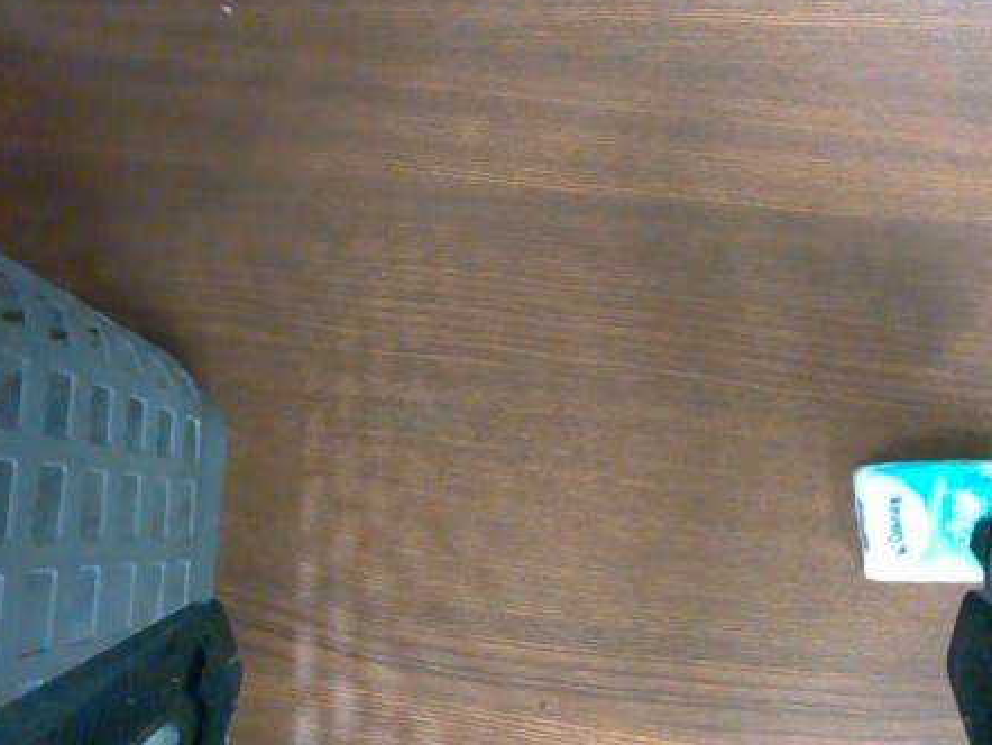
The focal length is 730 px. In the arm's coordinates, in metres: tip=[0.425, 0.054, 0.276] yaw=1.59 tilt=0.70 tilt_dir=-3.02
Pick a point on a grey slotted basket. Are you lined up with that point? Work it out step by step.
Grey slotted basket: pixel (54, 440)
Where the gripper would land if lowered vertically: (643, 579)
Error right in the picture ≈ -0.209 m
Error up in the picture ≈ 0.049 m
Picture right, in the arm's axes = (cos(yaw), sin(yaw)) = (cos(1.59), sin(1.59)) = (-0.019, 1.000)
Picture up, in the arm's axes = (-sin(yaw), cos(yaw)) = (-1.000, -0.019)
Move = error right * picture right + error up * picture up = -0.209 * (-0.019, 1.000) + 0.049 * (-1.000, -0.019) = (-0.045, -0.210) m
New position = tip + move = (0.425, 0.054) + (-0.045, -0.210) = (0.380, -0.156) m
Distance to move = sqrt((-0.045)^2 + (-0.210)^2) = 0.215 m
Lined up (within 0.02 m)? 0.215 >= 0.02, so no
